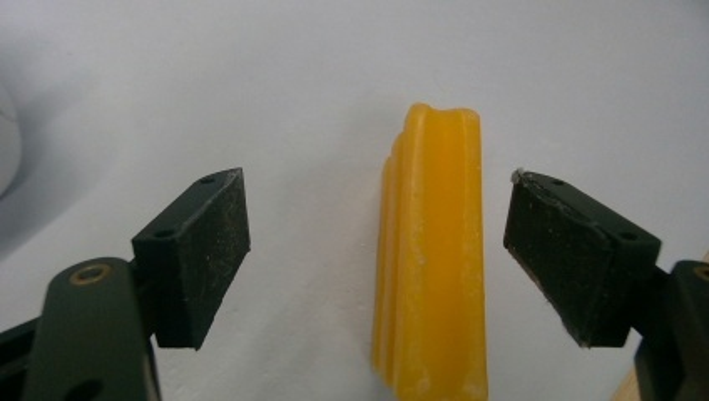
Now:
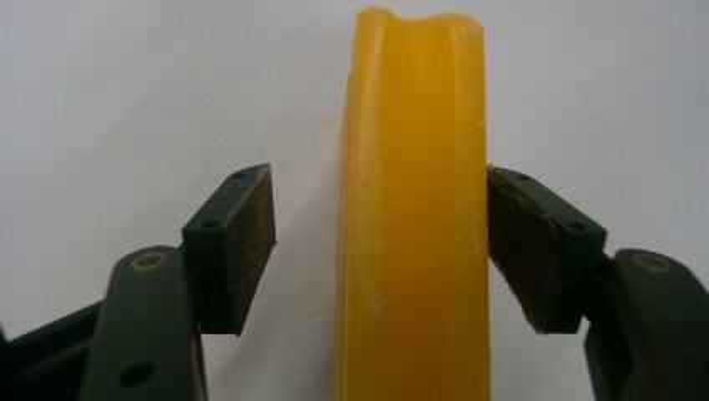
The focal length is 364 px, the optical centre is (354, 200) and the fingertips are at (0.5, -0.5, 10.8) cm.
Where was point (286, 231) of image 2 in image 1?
[340, 242]
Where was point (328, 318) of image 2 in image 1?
[368, 306]
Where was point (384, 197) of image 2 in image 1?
[423, 206]
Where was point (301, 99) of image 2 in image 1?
[355, 152]
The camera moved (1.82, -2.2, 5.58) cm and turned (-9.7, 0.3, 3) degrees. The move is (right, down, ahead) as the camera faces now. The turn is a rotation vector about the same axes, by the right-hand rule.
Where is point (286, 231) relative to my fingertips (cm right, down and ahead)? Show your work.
In image 1: (340, 242)
Lens distortion: small
Corrected for the turn = (340, 242) rotated by (9.7, -0.3, -3) degrees = (339, 181)
Disparity in x = 339 − 286 = 53 px
Pixels from centre = 339 − 354 = -15 px
Depth = (focal length × move right − pixels from centre × move ahead) / disparity = (364 × 1.82 − (-15) × 5.58) / 53 = (662.48 − (-83.7)) / 53 = 746.18 / 53 = 14.1 cm
Right of the camera = (x − centre x) × depth / focal length = (286 − 354) × 14.1 / 364 = -2.6 cm
Down from the camera = (y − centre y) × depth / focal length = (231 − 200) × 14.1 / 364 = 1.2 cm
Offset = (right, down, depth) − fingertips = (-2.6, 1.2, 14.1) − (0.5, -0.5, 10.8) = (-3.1, 1.7, 3.3) cm
Is that point where the fingertips would close? no
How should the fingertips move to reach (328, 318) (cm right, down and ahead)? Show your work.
In image 1: (368, 306)
Lens distortion: small
Corrected for the turn = (368, 306) rotated by (9.7, -0.3, -3) degrees = (369, 241)
Disparity in y = 241 − 318 = -77 px
Pixels from centre = 241 − 200 = 41 px
Depth = (focal length × move down − pixels from centre × move ahead) / disparity = (364 × (-2.2) − 41 × 5.58) / (-77) = (-800.8 − 228.78) / (-77) = -1029.58 / (-77) = 13.4 cm
Right of the camera = (x − centre x) × depth / focal length = (328 − 354) × 13.4 / 364 = -1.0 cm
Down from the camera = (y − centre y) × depth / focal length = (318 − 200) × 13.4 / 364 = 4.3 cm
Offset = (right, down, depth) − fingertips = (-1.0, 4.3, 13.4) − (0.5, -0.5, 10.8) = (-1.5, 4.8, 2.6) cm
Is that point where the fingertips would close? no
